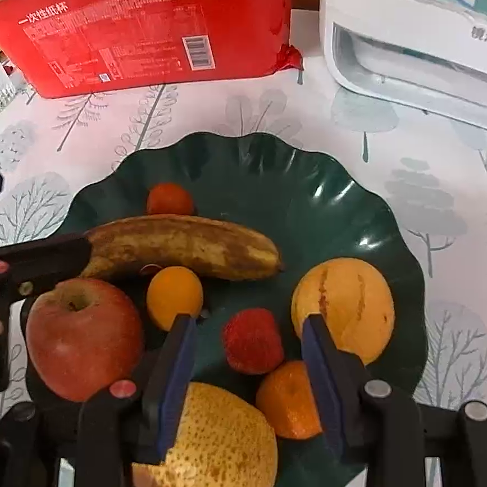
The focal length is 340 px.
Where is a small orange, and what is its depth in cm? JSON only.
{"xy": [290, 401], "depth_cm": 14.0}
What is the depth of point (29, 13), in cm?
19.8
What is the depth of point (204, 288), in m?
0.197
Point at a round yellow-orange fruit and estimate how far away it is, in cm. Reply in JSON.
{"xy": [174, 297], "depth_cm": 16.7}
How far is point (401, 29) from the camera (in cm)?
18.7
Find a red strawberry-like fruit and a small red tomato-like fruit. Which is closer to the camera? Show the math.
Red strawberry-like fruit: at (252, 340), depth ≈ 15.5 cm
Small red tomato-like fruit: at (169, 200), depth ≈ 20.5 cm
Compare the depths: 15.5 < 20.5
Closer: red strawberry-like fruit
